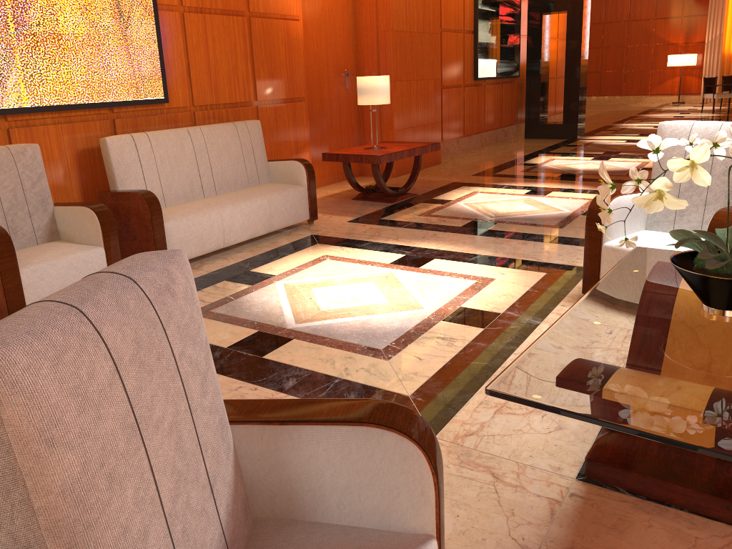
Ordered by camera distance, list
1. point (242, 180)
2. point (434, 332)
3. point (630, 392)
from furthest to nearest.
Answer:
point (242, 180), point (434, 332), point (630, 392)

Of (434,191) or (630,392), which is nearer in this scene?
(630,392)

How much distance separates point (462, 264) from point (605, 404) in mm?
2847

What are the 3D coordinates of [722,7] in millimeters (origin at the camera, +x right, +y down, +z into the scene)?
(10883, -7380, 19345)

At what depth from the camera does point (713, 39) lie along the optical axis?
64.6 feet

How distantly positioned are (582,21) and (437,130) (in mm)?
4089

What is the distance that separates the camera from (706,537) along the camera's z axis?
1758 millimetres

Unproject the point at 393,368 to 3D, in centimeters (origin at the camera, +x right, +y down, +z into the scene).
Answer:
(12, 54, 285)

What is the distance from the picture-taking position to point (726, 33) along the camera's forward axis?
19542 millimetres

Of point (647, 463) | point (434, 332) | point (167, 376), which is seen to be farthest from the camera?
point (434, 332)

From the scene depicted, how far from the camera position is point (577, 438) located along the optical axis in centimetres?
225

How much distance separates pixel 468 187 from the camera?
721 cm

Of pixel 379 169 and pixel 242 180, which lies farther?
pixel 379 169

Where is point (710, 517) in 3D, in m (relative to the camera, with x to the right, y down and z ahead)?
(1.00, 0.78, 1.83)

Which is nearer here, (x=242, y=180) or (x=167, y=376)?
(x=167, y=376)

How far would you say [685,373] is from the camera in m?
1.65

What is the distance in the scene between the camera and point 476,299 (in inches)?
144

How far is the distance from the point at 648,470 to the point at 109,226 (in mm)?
3146

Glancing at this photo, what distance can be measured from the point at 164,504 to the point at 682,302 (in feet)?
5.90

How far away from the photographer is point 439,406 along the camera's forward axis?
8.23 ft

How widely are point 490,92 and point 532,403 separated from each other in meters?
9.93

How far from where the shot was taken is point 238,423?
1.34 metres

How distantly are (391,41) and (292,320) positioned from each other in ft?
17.0
